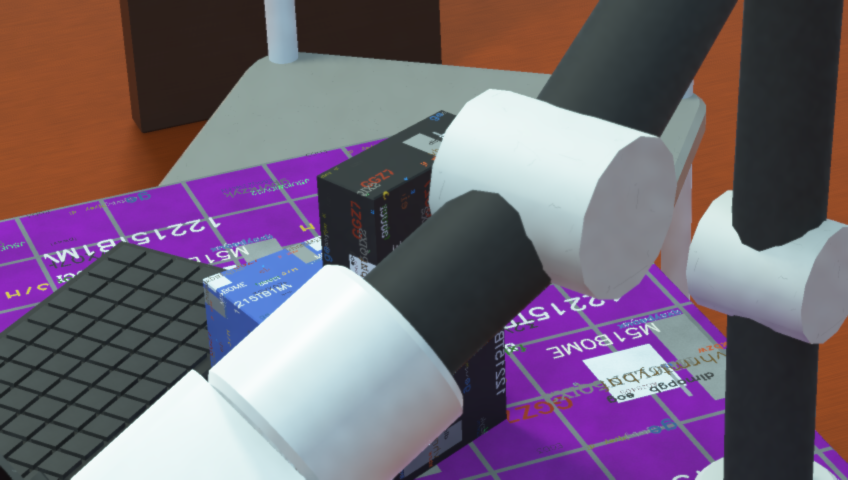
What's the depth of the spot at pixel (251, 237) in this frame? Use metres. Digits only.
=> 1.5
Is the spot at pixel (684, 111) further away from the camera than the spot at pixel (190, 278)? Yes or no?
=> Yes.
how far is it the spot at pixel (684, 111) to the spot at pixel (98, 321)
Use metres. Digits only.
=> 1.0
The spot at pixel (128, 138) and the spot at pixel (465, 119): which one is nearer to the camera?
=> spot at pixel (465, 119)
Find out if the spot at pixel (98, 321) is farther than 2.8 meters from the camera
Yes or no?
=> No.
